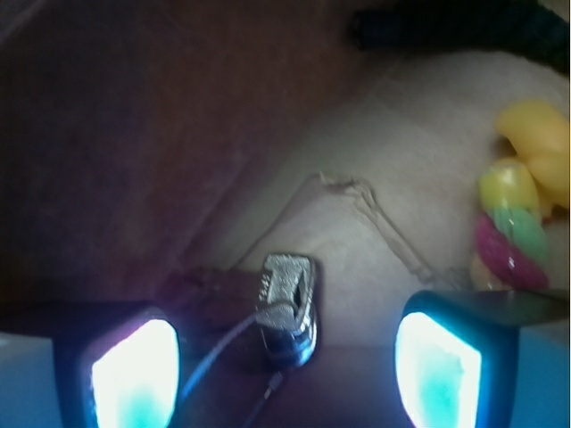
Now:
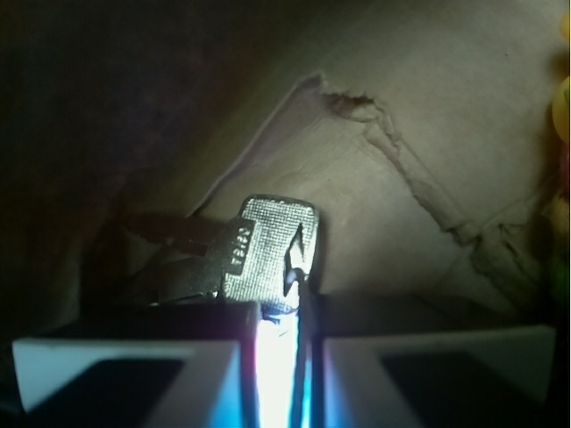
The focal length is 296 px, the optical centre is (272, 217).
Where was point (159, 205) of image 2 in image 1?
[214, 256]
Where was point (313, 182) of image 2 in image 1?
[320, 239]
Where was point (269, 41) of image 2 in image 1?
[287, 141]
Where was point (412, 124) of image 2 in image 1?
[388, 196]
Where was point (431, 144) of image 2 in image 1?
[402, 211]
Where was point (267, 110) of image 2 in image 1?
[287, 188]
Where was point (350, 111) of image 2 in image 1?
[344, 188]
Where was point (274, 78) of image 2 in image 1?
[291, 166]
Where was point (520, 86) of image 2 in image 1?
[469, 164]
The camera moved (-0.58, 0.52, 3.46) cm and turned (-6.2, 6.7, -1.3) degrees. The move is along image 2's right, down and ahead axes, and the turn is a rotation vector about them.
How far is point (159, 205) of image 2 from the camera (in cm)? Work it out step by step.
Same point in image 1: (214, 256)
Lens distortion: small
With the camera's turn undone = (214, 256) rotated by (6.2, -6.7, 1.3) degrees = (177, 223)
Shift in x = 177 - 159 = 18 px
Pixels from centre = 177 - 272 = -95 px
Depth = (focal length × move right - pixels from centre × move ahead) / shift = (296 × (-0.58) - (-95) × 3.46) / 18 = (-171.68 - (-328.7)) / 18 = 157.02 / 18 = 8.7 cm
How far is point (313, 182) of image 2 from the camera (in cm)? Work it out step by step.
Same point in image 1: (320, 239)
Lens distortion: small
With the camera's turn undone = (320, 239) rotated by (6.2, -6.7, 1.3) degrees = (285, 207)
Shift in x = 285 - 313 = -28 px
Pixels from centre = 285 - 272 = 13 px
Depth = (focal length × move right - pixels from centre × move ahead) / shift = (296 × (-0.58) - 13 × 3.46) / (-28) = (-171.68 - 44.98) / (-28) = -216.66 / (-28) = 7.7 cm
